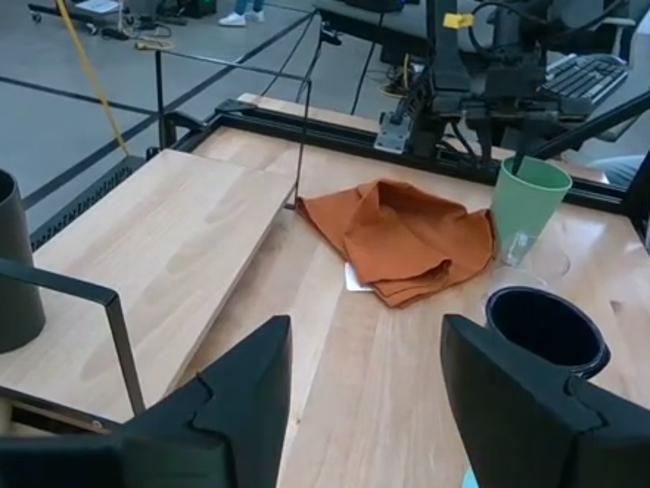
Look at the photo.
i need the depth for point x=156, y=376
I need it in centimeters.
37.0 cm
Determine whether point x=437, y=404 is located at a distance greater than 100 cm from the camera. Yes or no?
no
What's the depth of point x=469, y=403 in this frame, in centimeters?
8.9 cm
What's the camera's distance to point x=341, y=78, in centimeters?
354.2 cm
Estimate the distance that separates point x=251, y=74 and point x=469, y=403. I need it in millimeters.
3830 mm
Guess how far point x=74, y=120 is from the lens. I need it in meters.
2.688 m
